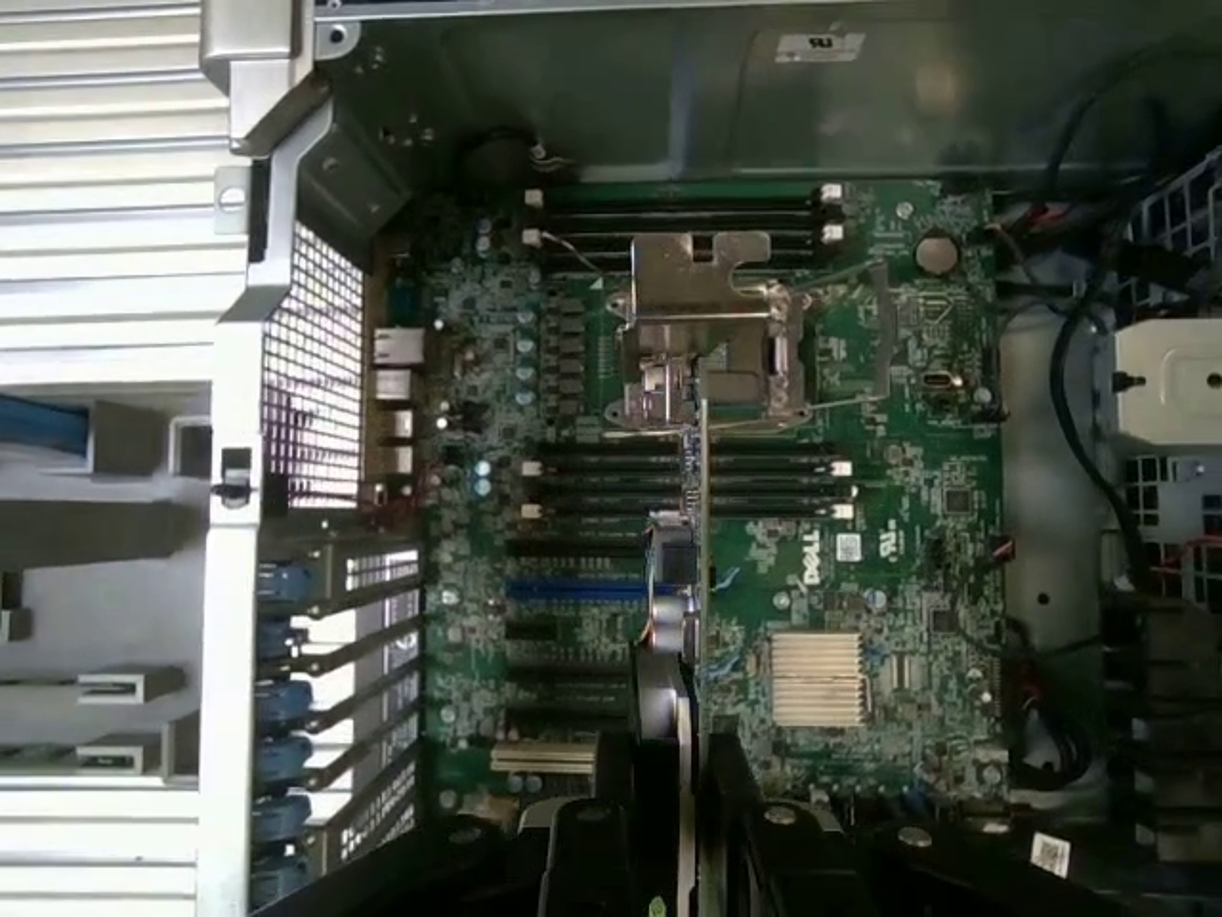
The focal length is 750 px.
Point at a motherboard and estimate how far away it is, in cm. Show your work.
Location: (860, 543)
Endpoints: (419, 507), (1001, 484)
Apparent size = √((1001 − 419)² + (507 − 484)²) = 582 px
Real size ≈ 29.1 cm
Distance = focal length × real size ÷ apparent size = 750 × 29.1 ÷ 582 = 37.5 cm
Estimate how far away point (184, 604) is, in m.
0.404
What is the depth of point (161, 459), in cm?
41.1
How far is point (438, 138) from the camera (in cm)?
34.3
